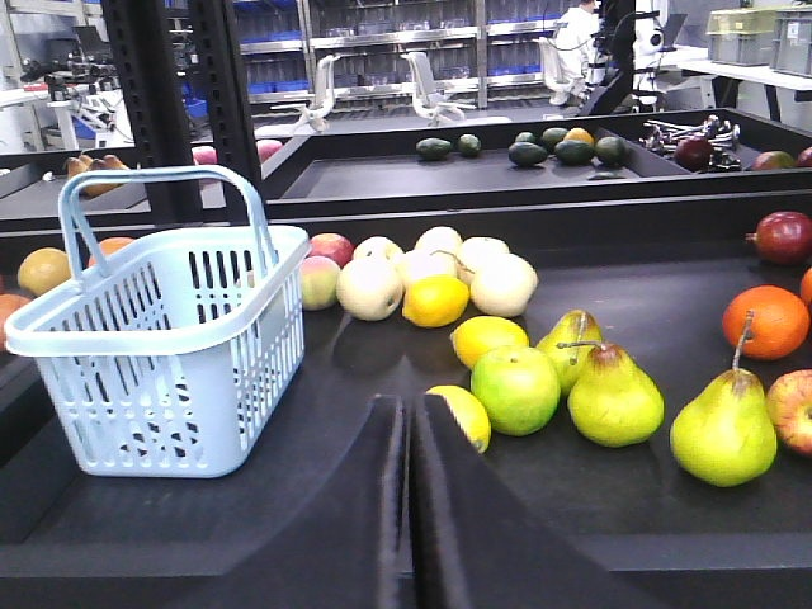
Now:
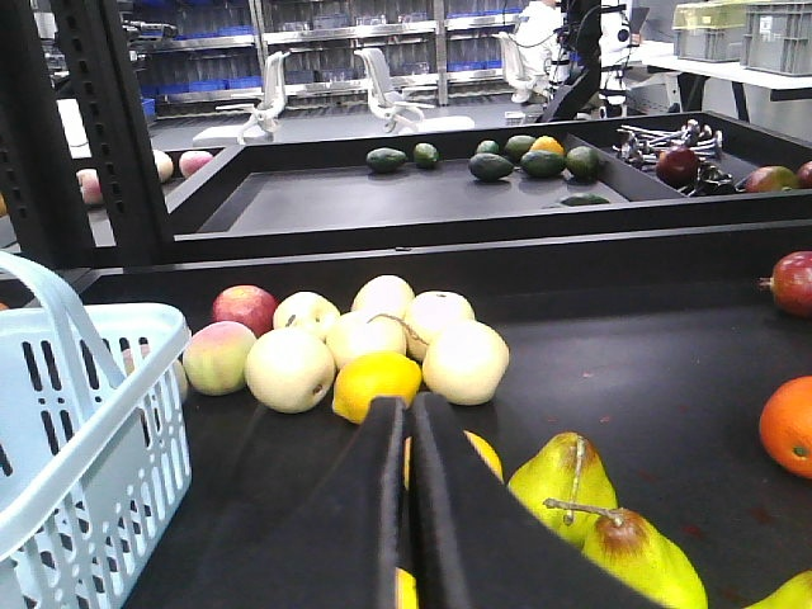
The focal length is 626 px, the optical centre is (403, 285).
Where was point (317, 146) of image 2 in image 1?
[373, 136]
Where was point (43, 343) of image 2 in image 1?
[204, 253]
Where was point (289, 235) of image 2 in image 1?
[359, 200]
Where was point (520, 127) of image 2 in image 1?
[555, 121]
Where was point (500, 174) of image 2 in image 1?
[536, 160]
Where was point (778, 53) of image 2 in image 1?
[804, 57]
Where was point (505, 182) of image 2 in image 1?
[540, 167]
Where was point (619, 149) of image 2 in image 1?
[645, 140]
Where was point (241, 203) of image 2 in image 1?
[310, 181]
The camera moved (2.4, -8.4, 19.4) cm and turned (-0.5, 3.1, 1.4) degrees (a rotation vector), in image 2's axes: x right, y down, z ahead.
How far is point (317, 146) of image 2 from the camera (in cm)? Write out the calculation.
In image 1: (373, 136)
Lens distortion: small
Without the rotation = (373, 136) rotated by (0.5, -3.1, -1.4) degrees = (335, 131)
Shift in x = 335 - 317 = 18 px
Pixels from centre = 335 - 403 = -68 px
Depth = (focal length · move right - pixels from centre · move ahead) / shift = (626 · 2.4 - (-68) · 19.4) / 18 = (1502.4 - (-1319.2)) / 18 = 2821.6 / 18 = 156.8 cm
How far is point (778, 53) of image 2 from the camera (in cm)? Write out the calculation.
In image 1: (804, 57)
Lens distortion: small
Without the rotation = (804, 57) rotated by (0.5, -3.1, -1.4) degrees = (753, 49)
Shift in x = 753 - 778 = -25 px
Pixels from centre = 753 - 403 = 350 px
Depth = (focal length · move right - pixels from centre · move ahead) / shift = (626 · 2.4 - 350 · 19.4) / (-25) = (1502.4 - 6790) / (-25) = -5287.6 / (-25) = 211.5 cm
